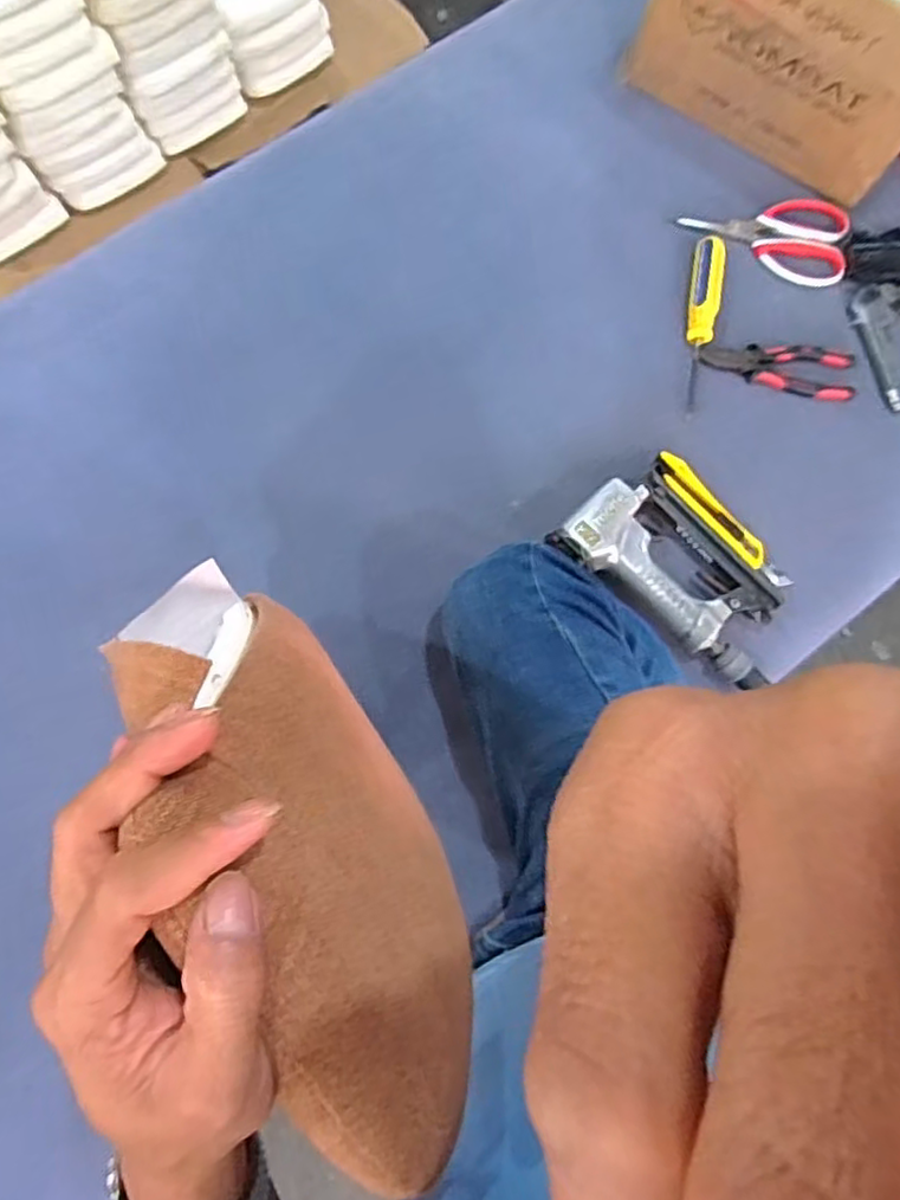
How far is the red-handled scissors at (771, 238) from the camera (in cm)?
79.8
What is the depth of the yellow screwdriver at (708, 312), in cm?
76.8
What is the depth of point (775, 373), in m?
0.760
